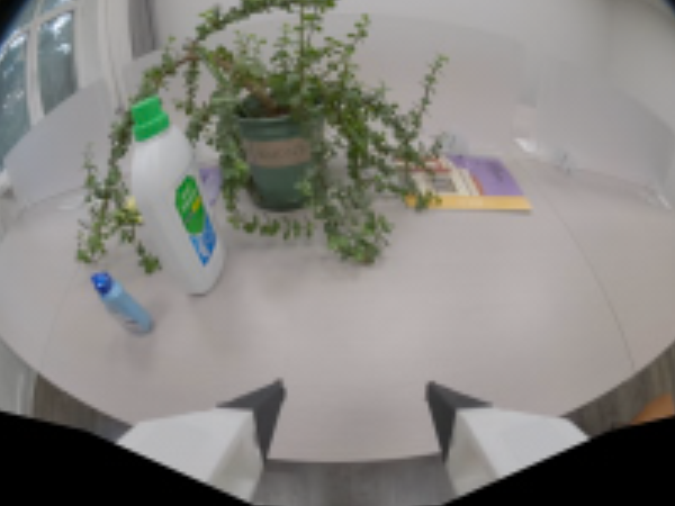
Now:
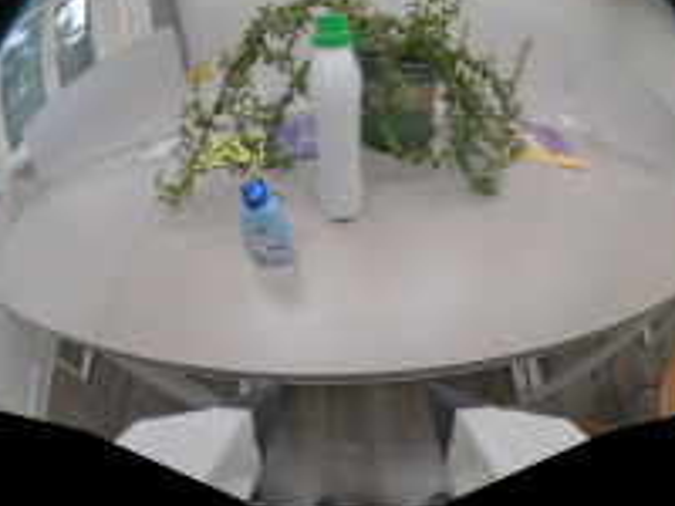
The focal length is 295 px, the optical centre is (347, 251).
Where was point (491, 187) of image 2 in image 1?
[364, 254]
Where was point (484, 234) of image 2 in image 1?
[335, 316]
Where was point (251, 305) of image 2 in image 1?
[119, 366]
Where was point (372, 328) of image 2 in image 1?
[192, 406]
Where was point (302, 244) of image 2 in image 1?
[161, 316]
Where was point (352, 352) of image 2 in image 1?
hidden
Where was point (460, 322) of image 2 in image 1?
hidden
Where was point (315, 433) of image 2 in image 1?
hidden
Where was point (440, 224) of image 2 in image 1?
[288, 302]
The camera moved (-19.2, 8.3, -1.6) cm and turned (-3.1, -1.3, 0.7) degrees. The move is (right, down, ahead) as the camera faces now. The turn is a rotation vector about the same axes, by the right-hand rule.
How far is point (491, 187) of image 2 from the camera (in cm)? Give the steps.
Same point in image 1: (364, 254)
Lens distortion: too large to triangulate
Estimated depth ≈ 41.3 cm
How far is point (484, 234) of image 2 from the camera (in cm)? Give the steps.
Same point in image 1: (335, 316)
Lens distortion: too large to triangulate
Estimated depth ≈ 37.0 cm
